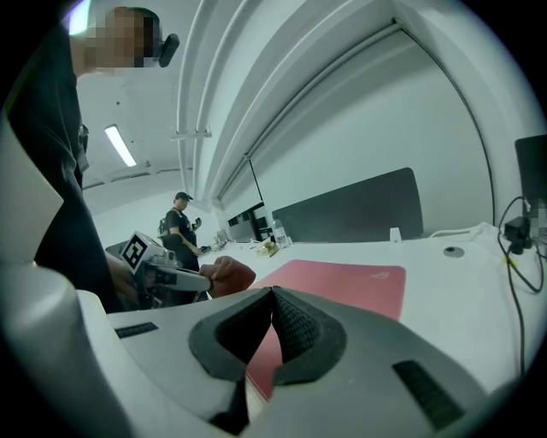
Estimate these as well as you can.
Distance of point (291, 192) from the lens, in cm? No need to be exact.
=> 111 centimeters.
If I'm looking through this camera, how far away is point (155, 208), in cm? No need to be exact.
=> 305 centimeters.
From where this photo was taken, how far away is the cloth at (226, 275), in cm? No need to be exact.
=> 21 centimeters.
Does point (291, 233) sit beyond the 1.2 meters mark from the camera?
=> No.
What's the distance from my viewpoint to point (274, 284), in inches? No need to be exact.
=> 17 inches.
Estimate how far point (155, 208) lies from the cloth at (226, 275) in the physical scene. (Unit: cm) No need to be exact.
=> 445 centimeters.
